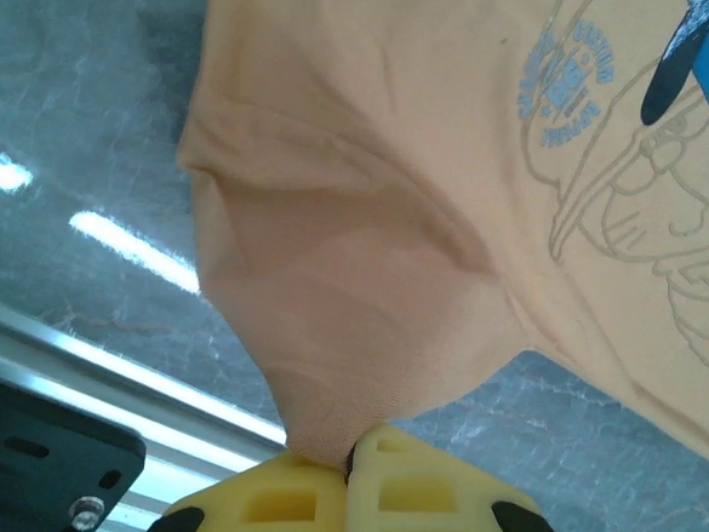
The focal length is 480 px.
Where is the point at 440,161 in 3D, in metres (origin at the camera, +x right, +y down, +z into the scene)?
(0.033, -0.040, 0.186)

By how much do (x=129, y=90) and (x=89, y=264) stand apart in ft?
0.207

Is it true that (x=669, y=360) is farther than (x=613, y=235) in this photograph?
Yes

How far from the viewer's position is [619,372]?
0.269 metres

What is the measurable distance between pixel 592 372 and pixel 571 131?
0.136 m

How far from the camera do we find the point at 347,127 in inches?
6.70

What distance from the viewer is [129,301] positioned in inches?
7.01

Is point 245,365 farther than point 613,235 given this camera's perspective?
No

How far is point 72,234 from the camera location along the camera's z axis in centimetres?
16.3

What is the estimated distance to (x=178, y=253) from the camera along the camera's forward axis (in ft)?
0.579

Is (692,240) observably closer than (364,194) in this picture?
No

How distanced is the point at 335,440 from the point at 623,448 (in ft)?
0.995

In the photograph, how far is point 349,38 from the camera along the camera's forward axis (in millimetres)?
159

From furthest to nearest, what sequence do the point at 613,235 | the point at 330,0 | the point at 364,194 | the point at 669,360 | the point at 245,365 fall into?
1. the point at 669,360
2. the point at 613,235
3. the point at 245,365
4. the point at 364,194
5. the point at 330,0

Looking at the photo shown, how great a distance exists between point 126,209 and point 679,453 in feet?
1.234

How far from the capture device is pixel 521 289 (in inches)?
8.72

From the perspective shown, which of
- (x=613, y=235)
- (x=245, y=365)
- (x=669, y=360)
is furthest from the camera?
(x=669, y=360)

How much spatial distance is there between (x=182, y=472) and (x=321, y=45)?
0.192 meters

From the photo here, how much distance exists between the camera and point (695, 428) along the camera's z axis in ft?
1.015

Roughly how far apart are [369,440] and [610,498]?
1.091ft

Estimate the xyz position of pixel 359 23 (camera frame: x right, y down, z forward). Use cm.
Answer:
(0.2, -8.1, 15.9)

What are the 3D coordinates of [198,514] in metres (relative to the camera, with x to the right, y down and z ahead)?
(-0.021, 0.033, 0.061)

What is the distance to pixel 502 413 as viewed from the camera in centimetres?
26.2
